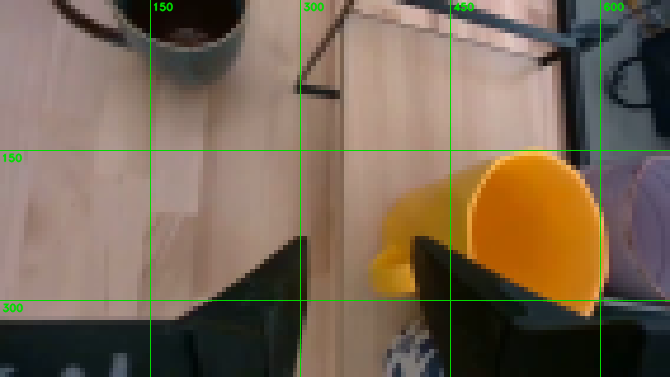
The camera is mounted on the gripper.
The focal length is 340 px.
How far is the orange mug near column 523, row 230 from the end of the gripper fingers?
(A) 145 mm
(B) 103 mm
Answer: A
